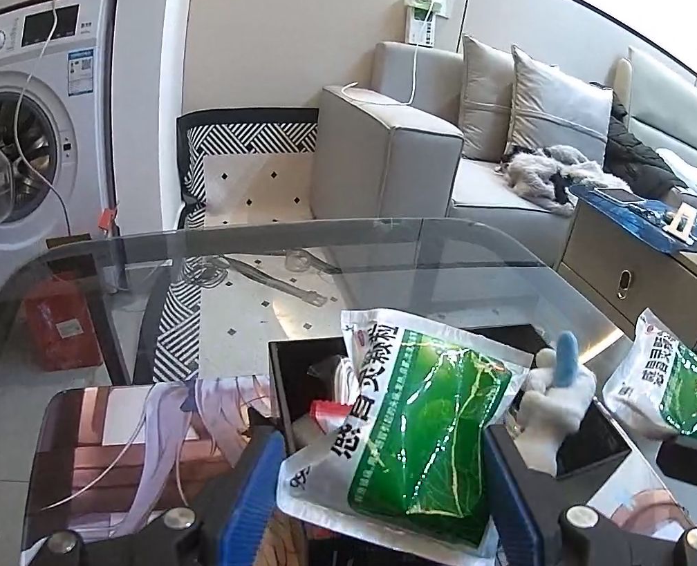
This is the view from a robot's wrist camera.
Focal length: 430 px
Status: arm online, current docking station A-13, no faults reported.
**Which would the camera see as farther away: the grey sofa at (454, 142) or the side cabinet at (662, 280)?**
the grey sofa

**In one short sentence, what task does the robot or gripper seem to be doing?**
It seems to be moving a green and white packet into or out of a black box.

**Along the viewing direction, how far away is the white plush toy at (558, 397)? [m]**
0.199 m

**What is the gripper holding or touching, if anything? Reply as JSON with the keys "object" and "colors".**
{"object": "packet", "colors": ["green", "white"]}

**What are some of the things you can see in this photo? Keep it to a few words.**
Washing machine, sofa, cushions, glass table, green and white packets, black box

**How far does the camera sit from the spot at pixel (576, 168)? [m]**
1.197 m

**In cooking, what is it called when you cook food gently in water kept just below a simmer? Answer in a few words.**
Poaching

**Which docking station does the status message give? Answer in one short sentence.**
The docking station is A-13.

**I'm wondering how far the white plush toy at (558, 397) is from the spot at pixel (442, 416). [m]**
0.119 m

